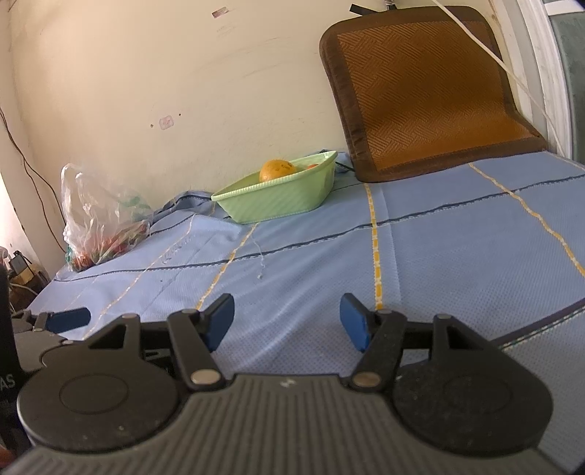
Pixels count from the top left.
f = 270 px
- What distance separates the spot at (131,91) from the camera? No need to be exact.
- Close to 19 inches.
- What distance separates the spot at (166,272) from the camera? No need to be exact.
- Close to 13 inches.
- What distance separates the spot at (77,241) from the camera? No need to be exact.
- Close to 19 inches.
- What distance separates the spot at (452,188) from the camera? No need to be exact.
- Close to 11 inches.
- What distance separates the spot at (149,230) from the camera? No need to be exact.
- Close to 22 inches.
